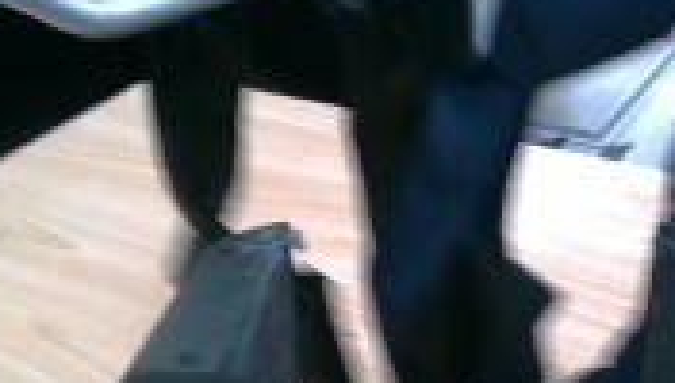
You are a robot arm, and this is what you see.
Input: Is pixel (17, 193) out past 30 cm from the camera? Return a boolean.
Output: True
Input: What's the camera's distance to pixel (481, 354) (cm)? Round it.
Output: Depth: 13 cm.
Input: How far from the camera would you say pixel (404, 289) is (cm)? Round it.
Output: Maybe 12 cm.
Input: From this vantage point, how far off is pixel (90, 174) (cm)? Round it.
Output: I'd say 52 cm.
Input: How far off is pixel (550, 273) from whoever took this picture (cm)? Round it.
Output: Approximately 38 cm.
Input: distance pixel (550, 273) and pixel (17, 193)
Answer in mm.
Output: It's about 317 mm.
